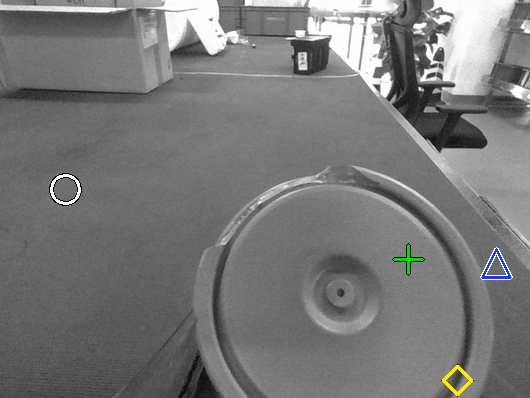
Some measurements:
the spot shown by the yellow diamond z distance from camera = 6.2 cm
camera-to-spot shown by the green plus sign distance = 6.5 cm
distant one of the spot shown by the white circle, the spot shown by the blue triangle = the spot shown by the white circle
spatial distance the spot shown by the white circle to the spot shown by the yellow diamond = 66.2 cm
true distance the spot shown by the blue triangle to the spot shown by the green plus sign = 47.2 cm
